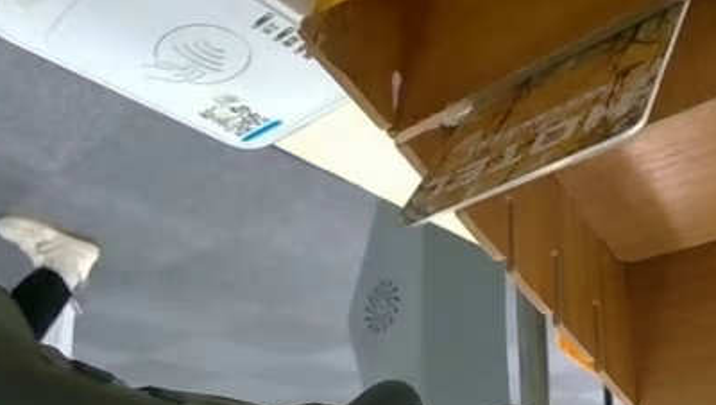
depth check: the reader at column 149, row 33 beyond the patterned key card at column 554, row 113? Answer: Yes
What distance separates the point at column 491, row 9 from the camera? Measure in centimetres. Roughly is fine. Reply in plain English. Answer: The camera sees the point at column 491, row 9 at a depth of 18 centimetres.
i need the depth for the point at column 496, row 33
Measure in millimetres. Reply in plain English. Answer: The z-distance from the camera to the point at column 496, row 33 is 179 millimetres.
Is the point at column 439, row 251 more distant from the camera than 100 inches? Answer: No
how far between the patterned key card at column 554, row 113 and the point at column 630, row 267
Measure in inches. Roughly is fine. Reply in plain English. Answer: Going straight from the patterned key card at column 554, row 113 to the point at column 630, row 267 covers 6 inches.
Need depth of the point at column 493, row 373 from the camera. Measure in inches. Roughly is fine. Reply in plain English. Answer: The point at column 493, row 373 sits 51 inches from the camera.
